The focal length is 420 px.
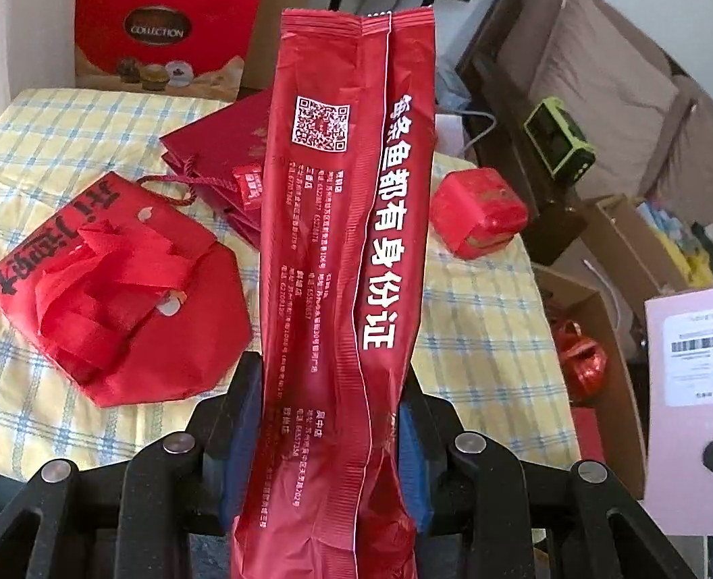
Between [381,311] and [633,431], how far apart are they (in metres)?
0.59

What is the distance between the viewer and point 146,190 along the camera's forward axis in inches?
11.48

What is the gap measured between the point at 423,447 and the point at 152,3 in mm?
687

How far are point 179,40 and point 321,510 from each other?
2.265ft

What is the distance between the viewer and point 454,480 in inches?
3.13

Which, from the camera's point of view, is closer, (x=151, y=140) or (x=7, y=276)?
(x=7, y=276)

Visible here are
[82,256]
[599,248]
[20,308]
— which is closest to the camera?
[20,308]

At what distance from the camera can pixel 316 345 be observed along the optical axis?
10.7 cm

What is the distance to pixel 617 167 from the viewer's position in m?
0.95

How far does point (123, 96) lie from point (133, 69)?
283 millimetres

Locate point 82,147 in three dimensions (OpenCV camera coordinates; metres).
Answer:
(-0.254, -0.130, 0.311)

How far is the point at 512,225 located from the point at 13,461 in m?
0.45

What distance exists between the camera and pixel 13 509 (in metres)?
0.05

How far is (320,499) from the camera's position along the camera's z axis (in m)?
0.10

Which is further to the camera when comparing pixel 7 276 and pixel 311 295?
pixel 7 276

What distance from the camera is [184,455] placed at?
74mm

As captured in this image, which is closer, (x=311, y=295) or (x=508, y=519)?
(x=508, y=519)

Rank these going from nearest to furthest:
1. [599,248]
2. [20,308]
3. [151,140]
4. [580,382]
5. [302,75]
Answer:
[302,75]
[20,308]
[151,140]
[580,382]
[599,248]

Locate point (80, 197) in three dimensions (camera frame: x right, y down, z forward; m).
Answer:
(-0.214, -0.069, 0.267)

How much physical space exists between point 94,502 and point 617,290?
1.02 m

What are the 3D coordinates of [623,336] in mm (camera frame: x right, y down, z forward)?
(607, 116, 802)

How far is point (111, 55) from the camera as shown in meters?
0.52

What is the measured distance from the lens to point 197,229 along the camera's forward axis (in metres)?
0.29
